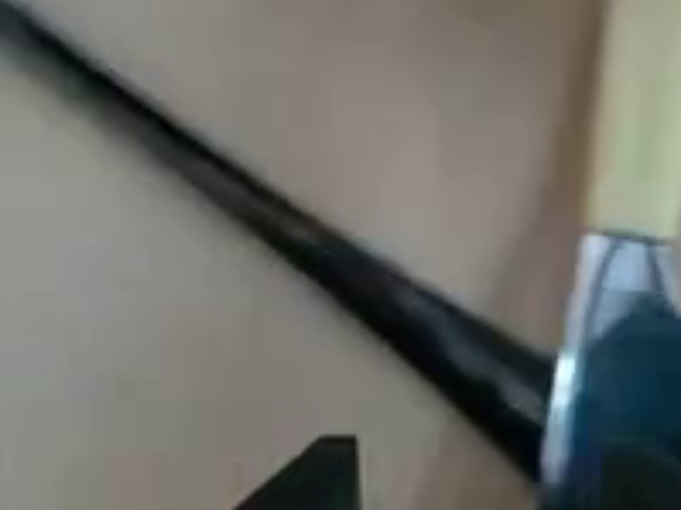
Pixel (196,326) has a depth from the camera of 127 millimeters.
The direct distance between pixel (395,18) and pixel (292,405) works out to 48 millimeters.
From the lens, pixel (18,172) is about 128 millimeters away.
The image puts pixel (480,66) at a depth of 135 millimeters.
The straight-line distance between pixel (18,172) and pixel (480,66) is 56 millimeters.
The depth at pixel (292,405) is 127 millimeters.
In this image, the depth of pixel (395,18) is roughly 135 millimeters.
